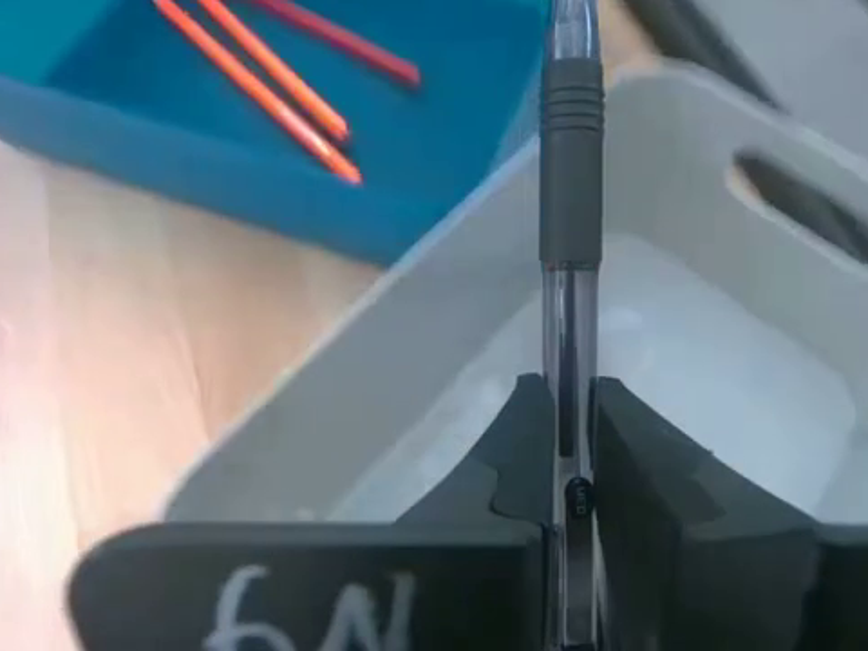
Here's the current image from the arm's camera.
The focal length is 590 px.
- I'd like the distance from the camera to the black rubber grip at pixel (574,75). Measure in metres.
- approximately 0.094 metres
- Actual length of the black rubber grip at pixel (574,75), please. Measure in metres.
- approximately 0.033 metres
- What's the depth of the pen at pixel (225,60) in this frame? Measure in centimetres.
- approximately 27.4 centimetres
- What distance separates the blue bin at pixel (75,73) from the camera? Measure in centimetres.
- approximately 28.0 centimetres
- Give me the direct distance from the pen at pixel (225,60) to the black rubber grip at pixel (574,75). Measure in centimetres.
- approximately 24.6 centimetres
